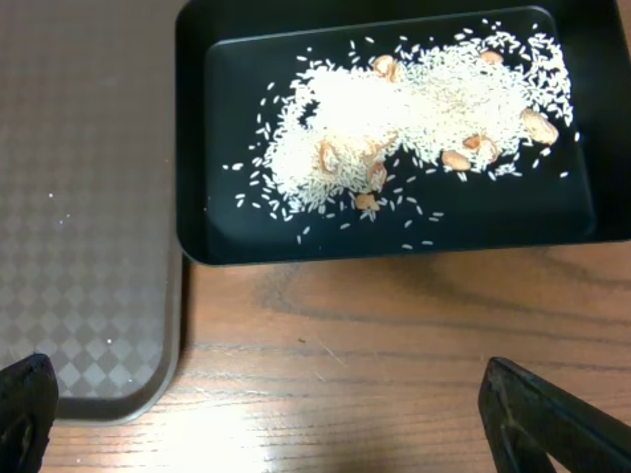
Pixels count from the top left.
Would a move to the left bring the gripper in line with the black tray at (241, 41)? (Y/N)
=> Y.
Project the fingertip-to-black tray at (241, 41) vector onto the approach axis: how long is it? Measure in inches.
=> 11.0 in.
on the wrist cam picture how far up or down is the black tray at (241, 41) from where the fingers aim
Measure in inches.
=> 2.8 in up.
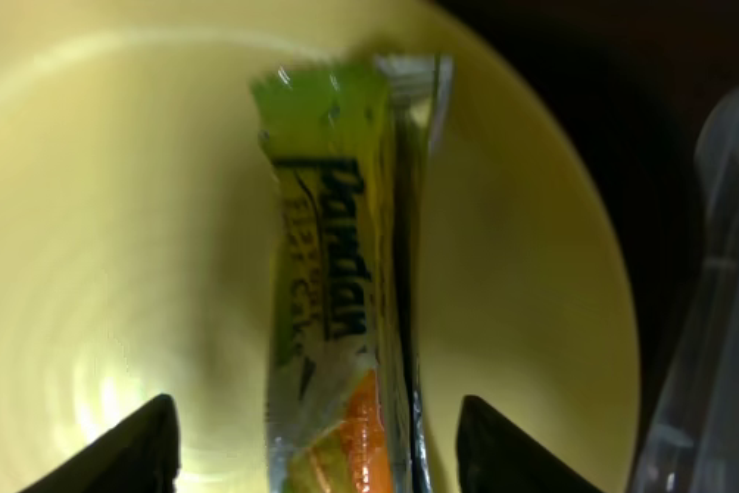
Would a move to the left bring the gripper in line with the yellow plate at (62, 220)? (Y/N)
=> Y.
Project the fingertip-to-yellow plate vector onto the approach axis: how long is it? Measure in inches.
=> 1.3 in.
on the wrist cam picture how far up or down is the yellow plate from where the fingers aim
Measure in inches.
=> 1.3 in up.
